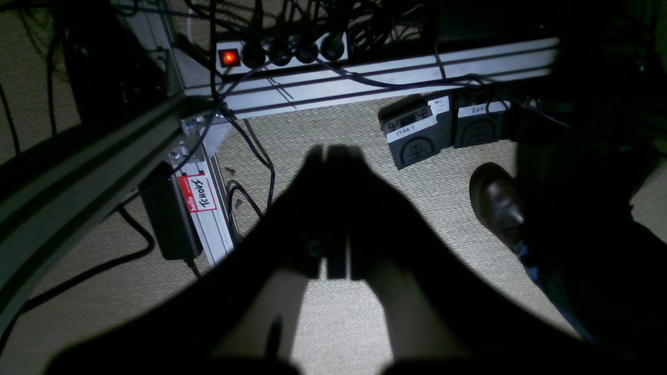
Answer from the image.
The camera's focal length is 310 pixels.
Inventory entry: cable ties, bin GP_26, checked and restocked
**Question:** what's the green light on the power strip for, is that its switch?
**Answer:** The lit switch is red, not green.

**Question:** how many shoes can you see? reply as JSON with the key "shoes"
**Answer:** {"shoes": 1}

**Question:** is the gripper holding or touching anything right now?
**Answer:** No, the gripper doesn't appear to be holding or touching anything.

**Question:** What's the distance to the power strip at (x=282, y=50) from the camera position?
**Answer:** roughly 19.1in

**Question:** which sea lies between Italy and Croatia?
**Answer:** The Adriatic Sea

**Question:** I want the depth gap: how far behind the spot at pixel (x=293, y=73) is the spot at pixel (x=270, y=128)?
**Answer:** roughly 5.4in

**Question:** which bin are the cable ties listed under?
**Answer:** Bin GP_26

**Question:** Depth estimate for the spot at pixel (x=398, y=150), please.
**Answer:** roughly 24.2in

